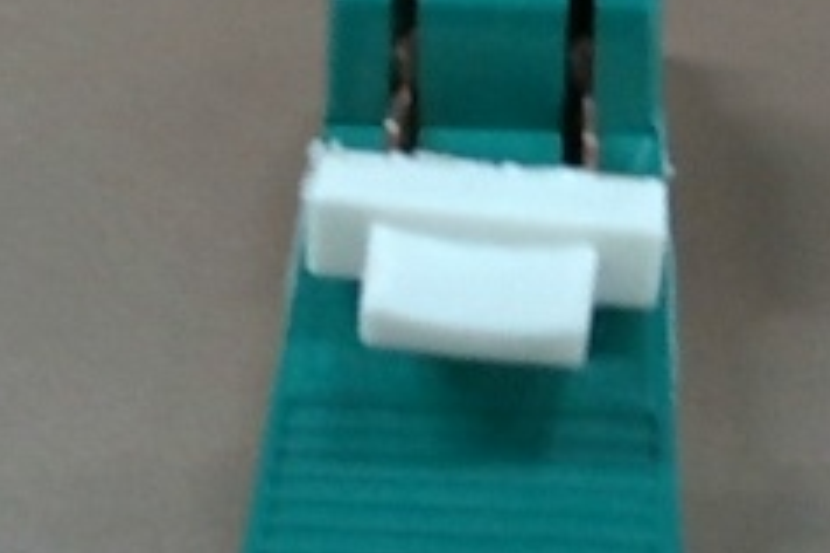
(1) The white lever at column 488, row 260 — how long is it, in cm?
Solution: 2.3 cm
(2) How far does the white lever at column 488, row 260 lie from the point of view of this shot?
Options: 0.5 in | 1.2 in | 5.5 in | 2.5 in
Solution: 5.5 in
